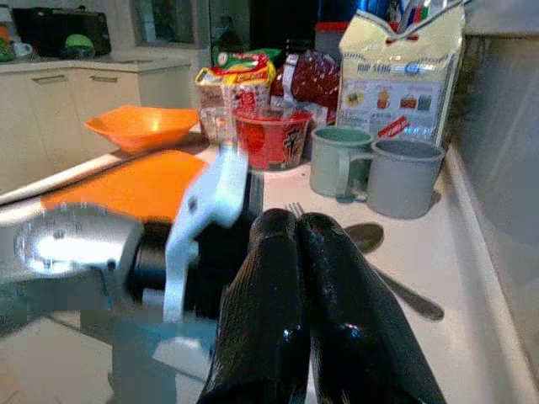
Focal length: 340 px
Question: Would you mind estimating how wide the green cup seen at [339, 164] is?
Answer: 0.077 m

Question: Please tell me whether the silver fork seen at [425, 307] or the spoon seen at [367, 235] is farther from the camera.
Answer: the spoon

Question: Guess how far the green cup seen at [339, 164] is from the lens.
Answer: 0.409 m

